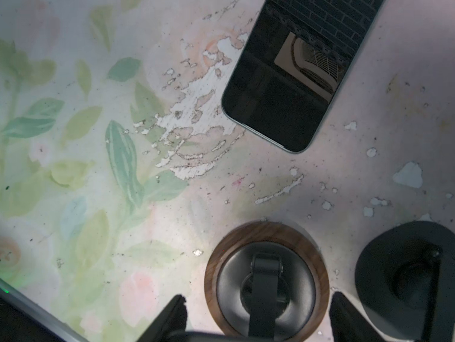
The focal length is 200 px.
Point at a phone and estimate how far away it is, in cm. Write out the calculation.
Pixel: (305, 38)
Opposite edges: (251, 32), (342, 79)
Size in pixels = √((342 - 251)² + (79 - 32)²) = 102 px
Actual size ≈ 7.1 cm
Depth = focal length · actual size / size in pixels = 200 · 7.1 / 102 = 13.9 cm
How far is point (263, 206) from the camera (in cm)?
15.5
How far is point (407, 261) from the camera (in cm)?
15.1
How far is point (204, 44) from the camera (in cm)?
15.0
